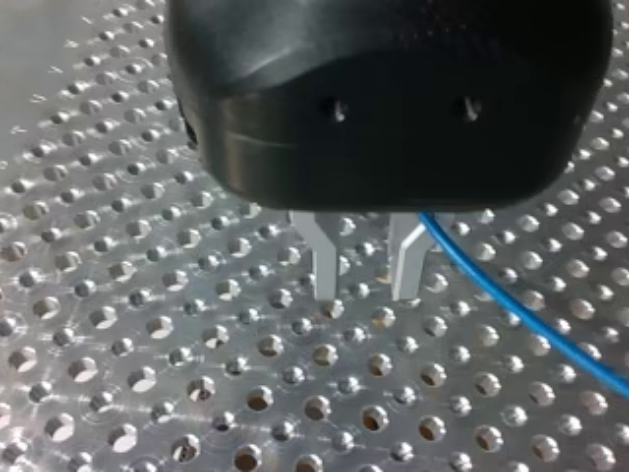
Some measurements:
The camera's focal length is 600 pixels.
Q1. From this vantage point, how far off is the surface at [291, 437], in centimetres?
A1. Looks like 19.8 centimetres.

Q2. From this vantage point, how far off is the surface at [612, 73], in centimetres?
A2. Looks like 33.3 centimetres.

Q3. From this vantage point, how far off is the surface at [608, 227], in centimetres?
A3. Looks like 26.7 centimetres.

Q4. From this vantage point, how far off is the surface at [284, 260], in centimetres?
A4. Looks like 24.1 centimetres.

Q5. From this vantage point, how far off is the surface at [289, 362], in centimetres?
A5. Looks like 21.3 centimetres.

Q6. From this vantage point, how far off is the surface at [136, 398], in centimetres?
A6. Looks like 19.9 centimetres.

